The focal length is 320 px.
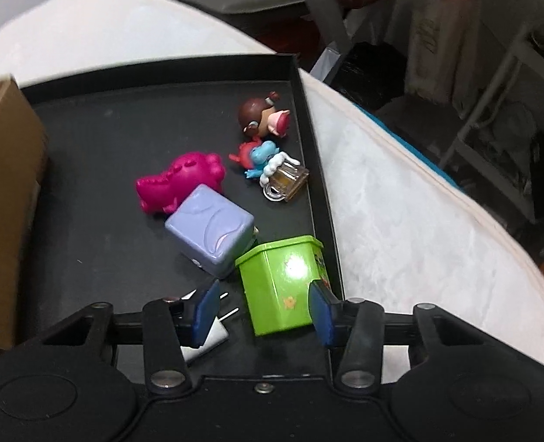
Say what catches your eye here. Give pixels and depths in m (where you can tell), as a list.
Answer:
- green tin (283, 282): 0.170 m
- doll (262, 117): 0.249 m
- purple cube (211, 232): 0.183 m
- white plug (211, 336)
- tiny mug (285, 179): 0.231 m
- pink toy (179, 186): 0.211 m

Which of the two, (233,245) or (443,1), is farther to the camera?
(443,1)

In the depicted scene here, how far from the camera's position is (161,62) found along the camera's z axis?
10.64 inches

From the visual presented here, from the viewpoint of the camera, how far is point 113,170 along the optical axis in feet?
0.807

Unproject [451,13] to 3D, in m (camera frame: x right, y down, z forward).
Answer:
(0.298, -0.335, 0.390)

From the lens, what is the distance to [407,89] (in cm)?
54.9

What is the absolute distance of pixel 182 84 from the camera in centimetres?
29.4

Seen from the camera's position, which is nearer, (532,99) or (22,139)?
(22,139)

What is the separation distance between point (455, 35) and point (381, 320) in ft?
1.787

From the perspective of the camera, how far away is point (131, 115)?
27.5 cm

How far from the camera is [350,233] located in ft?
0.757

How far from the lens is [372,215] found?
0.238 m

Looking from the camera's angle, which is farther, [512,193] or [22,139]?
[512,193]

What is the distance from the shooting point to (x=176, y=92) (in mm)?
290

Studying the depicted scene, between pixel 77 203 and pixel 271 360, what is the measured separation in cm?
19.1

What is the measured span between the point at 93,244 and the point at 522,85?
0.691 metres

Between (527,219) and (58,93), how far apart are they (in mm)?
773

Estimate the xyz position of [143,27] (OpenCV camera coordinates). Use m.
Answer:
(-0.175, -0.264, 0.362)
